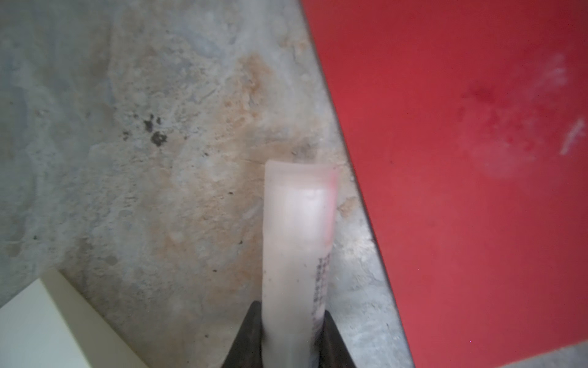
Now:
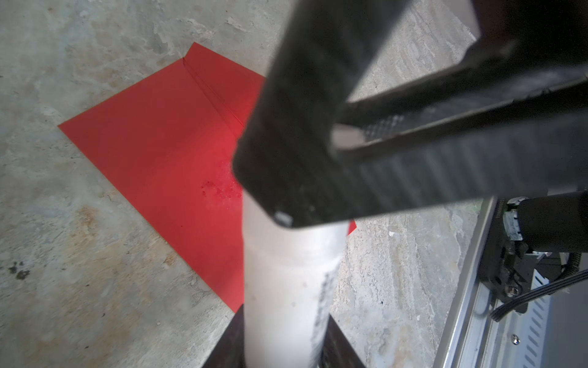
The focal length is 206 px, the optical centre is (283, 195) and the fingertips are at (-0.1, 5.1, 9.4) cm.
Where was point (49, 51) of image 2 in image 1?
out of view
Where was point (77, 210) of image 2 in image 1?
[241, 59]
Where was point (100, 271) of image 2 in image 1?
[250, 181]
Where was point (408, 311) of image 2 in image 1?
out of view
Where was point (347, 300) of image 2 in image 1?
out of view
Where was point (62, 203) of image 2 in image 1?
[223, 35]
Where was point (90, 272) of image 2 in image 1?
[237, 175]
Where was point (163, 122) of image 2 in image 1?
out of view
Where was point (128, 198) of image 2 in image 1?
[324, 71]
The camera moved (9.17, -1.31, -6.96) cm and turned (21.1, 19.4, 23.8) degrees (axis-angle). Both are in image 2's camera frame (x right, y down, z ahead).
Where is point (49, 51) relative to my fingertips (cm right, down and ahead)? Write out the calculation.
In image 1: out of view, so can't triangulate
Depth by eye ≈ 16.0 cm
Right of the camera ≈ -18.2 cm
Down from the camera ≈ -10.6 cm
Offset = (right, down, depth) - fingertips = (-18.2, -10.6, 16.0) - (-0.1, 5.1, 9.4) = (-18.1, -15.7, 6.6) cm
Between the fingers? no
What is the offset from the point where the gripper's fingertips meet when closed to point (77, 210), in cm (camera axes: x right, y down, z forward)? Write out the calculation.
In image 1: (241, 59)
Lens distortion: small
Without the rotation = (241, 59) rotated by (-21.1, -19.4, -23.8) degrees = (134, 177)
Parallax in x = 134 - 77 = 57 px
Pixels from centre = 134 - 283 = -149 px
Depth = (focal length × move right - pixels from centre × move ahead) / parallax = (206 × 9.17 - (-149) × (-6.96)) / 57 = (1889.02 - 1037.04) / 57 = 851.98 / 57 = 14.9 cm
Right of the camera = (x - centre x) × depth / focal length = (77 - 283) × 14.9 / 206 = -14.9 cm
Down from the camera = (y - centre y) × depth / focal length = (210 - 195) × 14.9 / 206 = 1.1 cm
Offset = (right, down, depth) - fingertips = (-14.9, 1.1, 14.9) - (-0.1, 5.1, 9.4) = (-14.8, -4.0, 5.5) cm
Between the fingers? no
